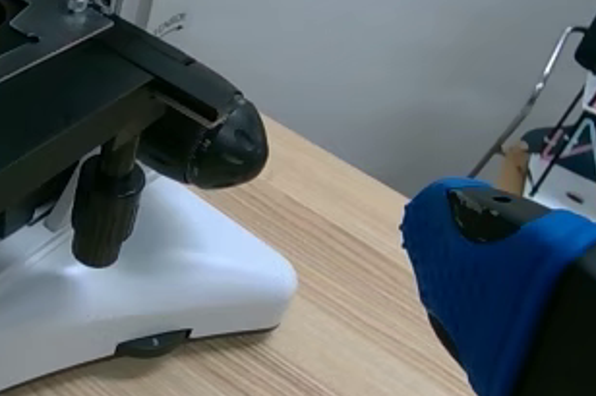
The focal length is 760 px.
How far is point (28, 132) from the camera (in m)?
0.23
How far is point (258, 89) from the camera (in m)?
1.44
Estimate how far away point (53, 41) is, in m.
0.27
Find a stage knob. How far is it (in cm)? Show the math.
Position in the image: (109, 203)
Edge pixels: (76, 192), (138, 207)
Size in pixels = √((138 − 76)² + (207 − 192)²) = 64 px
Real size ≈ 2.6 cm
Depth = focal length × real size / size in pixels = 760 × 2.6 / 64 = 30.9 cm
